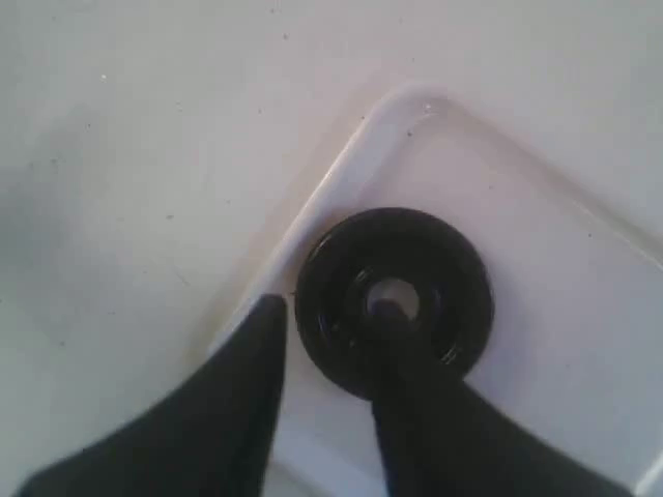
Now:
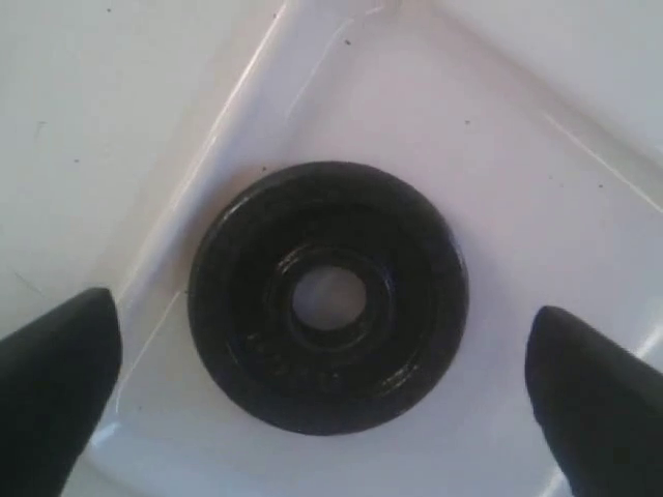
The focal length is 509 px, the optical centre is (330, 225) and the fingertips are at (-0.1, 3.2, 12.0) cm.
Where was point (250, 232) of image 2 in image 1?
[340, 251]
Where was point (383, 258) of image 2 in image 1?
[433, 276]
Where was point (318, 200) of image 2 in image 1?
[388, 231]
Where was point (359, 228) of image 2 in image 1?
[416, 252]
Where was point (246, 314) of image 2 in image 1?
[335, 308]
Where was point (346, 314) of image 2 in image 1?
[405, 314]
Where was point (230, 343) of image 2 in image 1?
[323, 327]
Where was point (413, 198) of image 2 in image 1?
[456, 235]
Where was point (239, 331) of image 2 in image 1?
[328, 322]
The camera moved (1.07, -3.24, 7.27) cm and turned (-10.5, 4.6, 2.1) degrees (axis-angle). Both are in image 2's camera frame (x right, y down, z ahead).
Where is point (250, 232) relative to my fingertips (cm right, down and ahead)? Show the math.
In image 1: (340, 251)
Lens distortion: small
With the camera's turn undone = (340, 251) rotated by (10.5, -4.6, -2.1) degrees = (298, 158)
Shift in y = 158 - 232 = -74 px
Pixels from centre = 158 - 225 = -67 px
Depth = (focal length * move down - pixels from centre * move ahead) / shift = (509 * (-3.24) - (-67) * 7.27) / (-74) = (-1649.16 - (-487.09)) / (-74) = -1162.07 / (-74) = 15.7 cm
Right of the camera = (x - centre x) * depth / focal length = (250 - 330) * 15.7 / 509 = -2.5 cm
Down from the camera = (y - centre y) * depth / focal length = (232 - 225) * 15.7 / 509 = 0.2 cm
From the fingertips = (right, down, depth) - fingertips = (-2.5, 0.2, 15.7) - (-0.1, 3.2, 12.0) = (-2.4, -3.0, 3.7) cm
Is that point where the fingertips would close? no
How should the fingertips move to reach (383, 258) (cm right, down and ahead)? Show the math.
In image 1: (433, 276)
Lens distortion: small
With the camera's turn undone = (433, 276) rotated by (10.5, -4.6, -2.1) degrees = (391, 179)
Shift in y = 179 - 258 = -79 px
Pixels from centre = 179 - 225 = -46 px
Depth = (focal length * move down - pixels from centre * move ahead) / shift = (509 * (-3.24) - (-46) * 7.27) / (-79) = (-1649.16 - (-334.42)) / (-79) = -1314.74 / (-79) = 16.6 cm
Right of the camera = (x - centre x) * depth / focal length = (383 - 330) * 16.6 / 509 = 1.7 cm
Down from the camera = (y - centre y) * depth / focal length = (258 - 225) * 16.6 / 509 = 1.1 cm
From the fingertips = (right, down, depth) - fingertips = (1.7, 1.1, 16.6) - (-0.1, 3.2, 12.0) = (1.8, -2.1, 4.6) cm
Is that point where the fingertips would close? no
